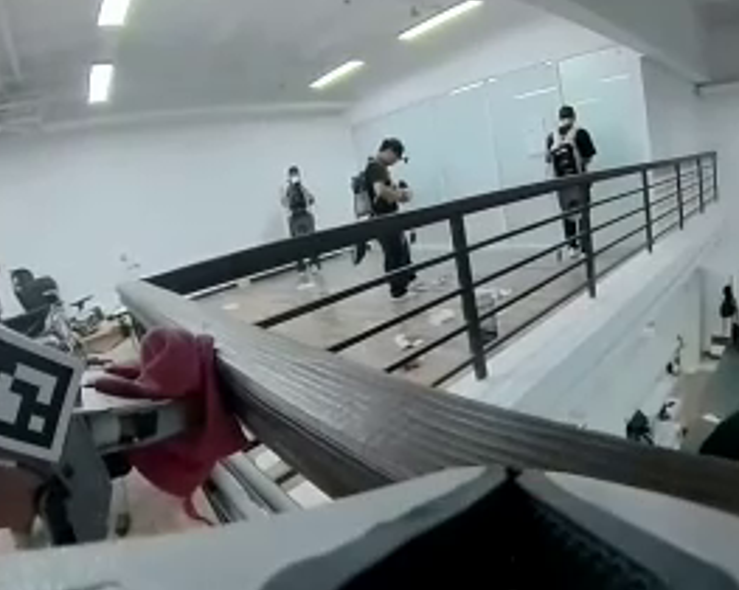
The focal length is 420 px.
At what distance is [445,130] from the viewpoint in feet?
18.936

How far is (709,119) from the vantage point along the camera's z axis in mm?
4915

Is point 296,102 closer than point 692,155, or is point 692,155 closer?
point 692,155

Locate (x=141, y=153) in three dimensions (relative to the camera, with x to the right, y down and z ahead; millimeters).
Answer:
(-3365, -1941, 6045)

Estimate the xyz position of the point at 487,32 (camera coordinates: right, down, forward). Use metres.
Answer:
(1.341, -3.428, 4.782)

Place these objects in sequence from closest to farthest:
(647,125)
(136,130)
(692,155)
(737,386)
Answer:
(647,125) → (692,155) → (737,386) → (136,130)

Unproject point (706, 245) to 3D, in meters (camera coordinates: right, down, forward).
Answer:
(3.841, -0.543, 3.834)

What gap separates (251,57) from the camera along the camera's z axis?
628.3 cm

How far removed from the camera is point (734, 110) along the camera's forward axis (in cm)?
455.8

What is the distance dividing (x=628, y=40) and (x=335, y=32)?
438.5cm

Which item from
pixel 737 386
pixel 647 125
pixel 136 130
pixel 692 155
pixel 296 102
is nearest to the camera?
pixel 647 125

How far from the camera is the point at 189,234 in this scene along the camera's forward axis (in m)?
6.627

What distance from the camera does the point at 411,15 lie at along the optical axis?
17.433 ft

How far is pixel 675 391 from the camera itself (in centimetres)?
402.9

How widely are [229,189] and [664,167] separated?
616.8 cm

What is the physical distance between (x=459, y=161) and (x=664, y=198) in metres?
2.923

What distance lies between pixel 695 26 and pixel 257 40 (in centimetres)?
620.8

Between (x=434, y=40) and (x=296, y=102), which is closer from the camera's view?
(x=434, y=40)

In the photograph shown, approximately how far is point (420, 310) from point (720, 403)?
217.43 inches

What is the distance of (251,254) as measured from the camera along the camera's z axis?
1.355 meters

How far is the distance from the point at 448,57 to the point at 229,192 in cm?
391.5

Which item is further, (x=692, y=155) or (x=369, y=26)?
(x=369, y=26)

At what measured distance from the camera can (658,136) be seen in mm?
3671
